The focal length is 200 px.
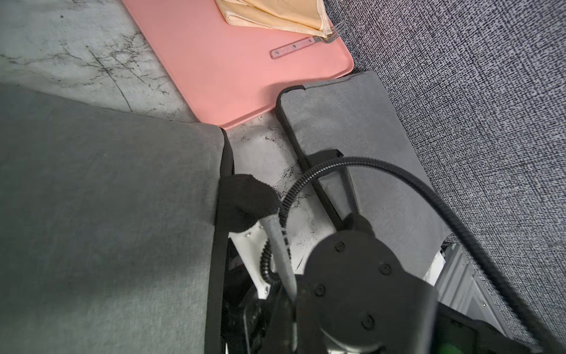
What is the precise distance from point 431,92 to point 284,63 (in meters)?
0.303

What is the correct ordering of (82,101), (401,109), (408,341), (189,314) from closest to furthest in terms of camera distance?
(408,341), (189,314), (82,101), (401,109)

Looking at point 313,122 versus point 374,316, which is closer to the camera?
point 374,316

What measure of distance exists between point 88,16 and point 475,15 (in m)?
0.561

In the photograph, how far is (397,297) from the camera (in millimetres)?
88

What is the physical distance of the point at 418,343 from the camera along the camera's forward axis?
0.079 meters

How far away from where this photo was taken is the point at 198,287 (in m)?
0.135

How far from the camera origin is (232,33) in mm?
330

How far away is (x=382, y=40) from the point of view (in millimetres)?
425

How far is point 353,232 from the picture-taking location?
10.8cm

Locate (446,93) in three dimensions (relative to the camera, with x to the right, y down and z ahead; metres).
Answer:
(0.312, -0.157, 0.388)

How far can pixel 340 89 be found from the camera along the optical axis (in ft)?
1.210

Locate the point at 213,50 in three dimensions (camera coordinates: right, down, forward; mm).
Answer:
(-116, -189, 309)

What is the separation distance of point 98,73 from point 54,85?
0.042m

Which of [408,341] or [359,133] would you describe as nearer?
[408,341]

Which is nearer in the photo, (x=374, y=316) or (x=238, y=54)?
(x=374, y=316)

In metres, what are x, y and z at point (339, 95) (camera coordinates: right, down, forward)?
(0.094, -0.143, 0.361)

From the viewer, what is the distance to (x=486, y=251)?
1.496 feet

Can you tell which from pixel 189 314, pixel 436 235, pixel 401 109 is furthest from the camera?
pixel 401 109

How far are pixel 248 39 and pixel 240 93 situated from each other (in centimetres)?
10.3

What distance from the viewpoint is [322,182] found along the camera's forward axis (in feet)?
0.965

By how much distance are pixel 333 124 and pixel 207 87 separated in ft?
0.664

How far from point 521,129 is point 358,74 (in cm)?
29.1
